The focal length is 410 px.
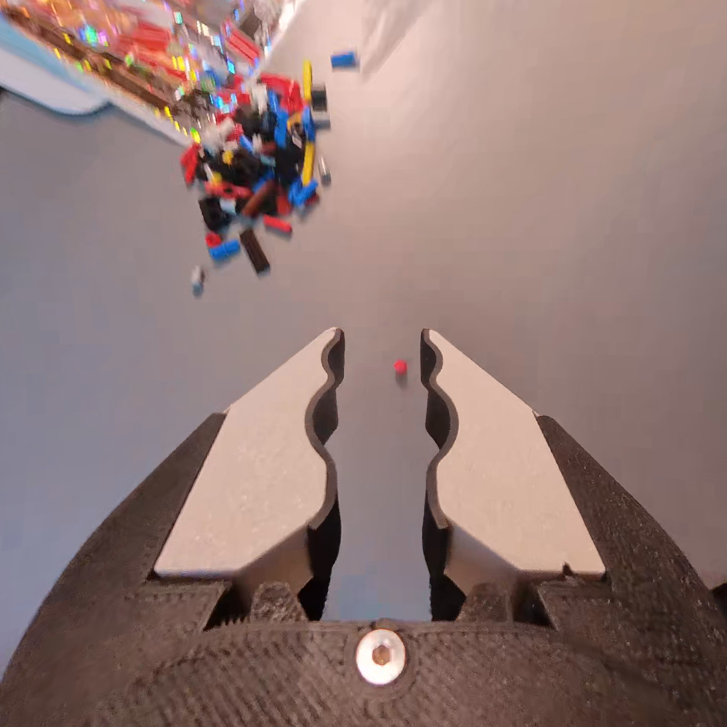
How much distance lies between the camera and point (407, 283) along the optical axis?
0.220 m

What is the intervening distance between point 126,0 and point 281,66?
9.6 cm

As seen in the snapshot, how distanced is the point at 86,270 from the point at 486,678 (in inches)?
10.64

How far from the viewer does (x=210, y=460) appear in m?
0.084

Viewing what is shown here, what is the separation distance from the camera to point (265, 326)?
22.6 cm

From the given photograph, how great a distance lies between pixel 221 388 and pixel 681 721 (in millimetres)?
213

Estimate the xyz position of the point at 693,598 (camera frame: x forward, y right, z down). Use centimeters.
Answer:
(5.7, 4.8, 3.4)

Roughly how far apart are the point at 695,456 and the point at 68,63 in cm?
39.6

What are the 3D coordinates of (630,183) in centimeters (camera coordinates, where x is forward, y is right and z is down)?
(21.3, 14.2, -9.4)

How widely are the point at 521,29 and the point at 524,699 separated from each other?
298 mm

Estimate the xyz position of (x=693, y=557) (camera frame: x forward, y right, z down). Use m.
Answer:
(0.188, 0.159, 0.094)

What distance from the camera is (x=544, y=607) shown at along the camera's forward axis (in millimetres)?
57

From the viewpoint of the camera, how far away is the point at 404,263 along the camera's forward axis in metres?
0.222

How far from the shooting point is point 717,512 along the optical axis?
18.9 cm

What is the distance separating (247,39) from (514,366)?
23.8 centimetres

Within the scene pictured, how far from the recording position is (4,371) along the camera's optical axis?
0.238 metres

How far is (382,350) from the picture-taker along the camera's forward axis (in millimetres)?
217

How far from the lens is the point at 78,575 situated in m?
0.064
